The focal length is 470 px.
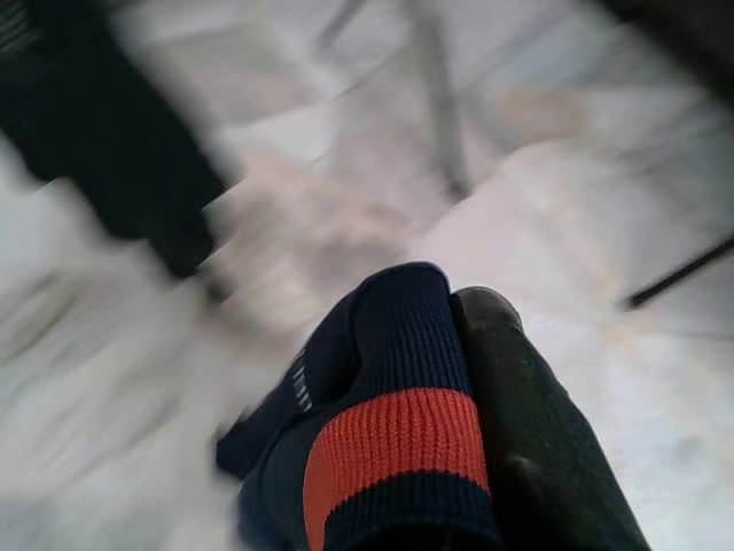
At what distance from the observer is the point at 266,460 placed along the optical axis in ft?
0.363

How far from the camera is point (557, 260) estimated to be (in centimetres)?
81.8

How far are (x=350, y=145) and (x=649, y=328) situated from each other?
24.20 inches

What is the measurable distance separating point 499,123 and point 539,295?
13.78 inches

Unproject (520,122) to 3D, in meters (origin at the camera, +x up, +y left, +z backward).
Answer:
(0.294, -0.299, -0.910)

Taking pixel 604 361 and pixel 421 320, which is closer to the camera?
pixel 421 320

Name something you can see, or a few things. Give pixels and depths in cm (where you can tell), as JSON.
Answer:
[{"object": "pale marble floor", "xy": [595, 287], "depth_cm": 80.8}, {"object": "dark garment", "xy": [103, 125]}, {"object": "navy-and-red knitted sleeve", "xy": [390, 458], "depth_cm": 5.7}]

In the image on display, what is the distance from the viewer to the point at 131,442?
0.638 m

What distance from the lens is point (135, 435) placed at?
0.642m

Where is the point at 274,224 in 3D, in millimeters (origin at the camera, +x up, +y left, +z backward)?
(81, 157, -787)

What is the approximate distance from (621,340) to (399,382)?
842 millimetres

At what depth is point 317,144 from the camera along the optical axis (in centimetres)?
85.0

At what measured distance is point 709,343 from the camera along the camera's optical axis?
799 millimetres

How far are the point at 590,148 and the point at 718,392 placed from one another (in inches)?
18.96

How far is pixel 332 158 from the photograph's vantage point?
0.842 m

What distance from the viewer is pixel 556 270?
812mm

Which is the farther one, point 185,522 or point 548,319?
point 548,319
